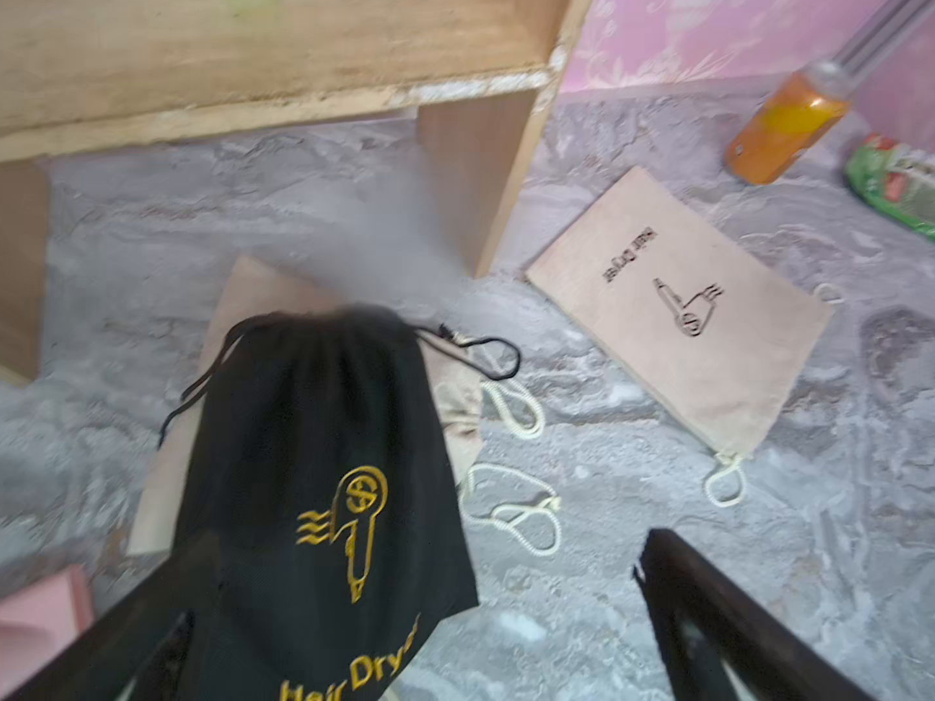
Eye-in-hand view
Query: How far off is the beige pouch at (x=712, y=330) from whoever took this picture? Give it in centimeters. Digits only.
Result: 42.8
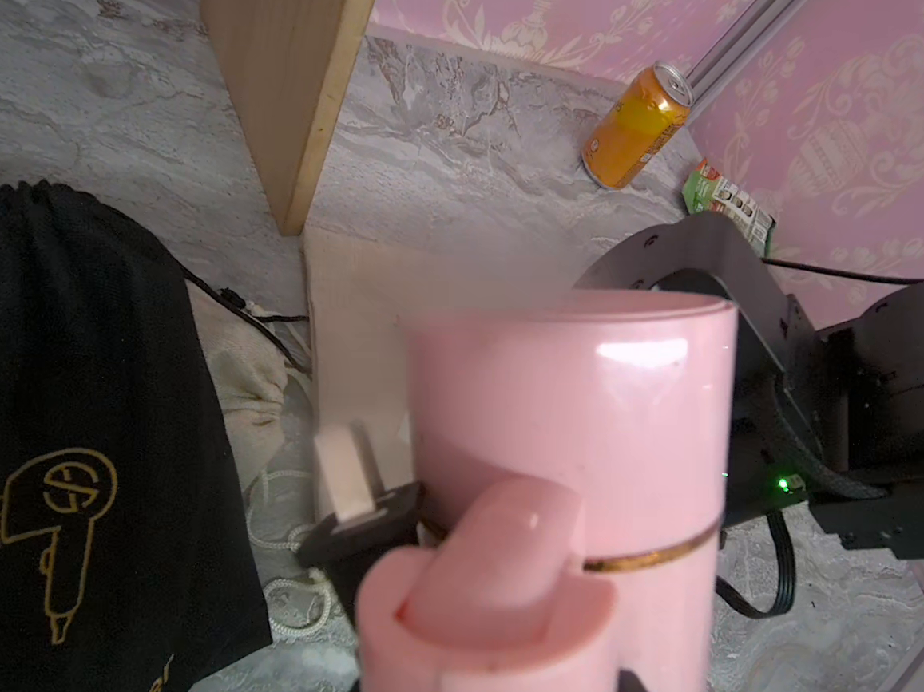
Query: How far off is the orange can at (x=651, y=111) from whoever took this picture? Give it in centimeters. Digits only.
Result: 52.6
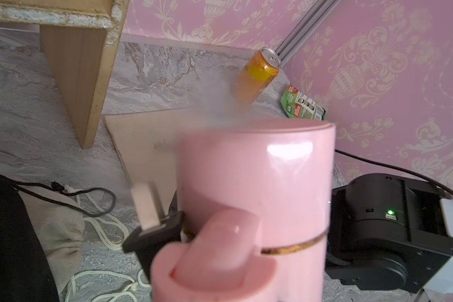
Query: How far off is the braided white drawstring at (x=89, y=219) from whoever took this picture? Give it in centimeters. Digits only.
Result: 34.7
